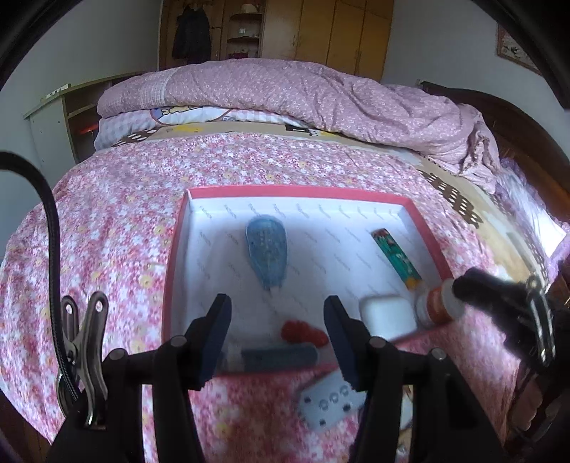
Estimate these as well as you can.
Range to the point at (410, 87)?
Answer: Approximately 21.8 inches
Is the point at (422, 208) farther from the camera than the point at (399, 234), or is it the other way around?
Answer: The point at (422, 208)
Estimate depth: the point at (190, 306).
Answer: Approximately 6.6 inches
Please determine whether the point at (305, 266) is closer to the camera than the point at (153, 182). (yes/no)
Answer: Yes
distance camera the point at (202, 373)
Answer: Approximately 2.6 inches
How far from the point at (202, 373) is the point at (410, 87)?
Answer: Approximately 38.2 inches
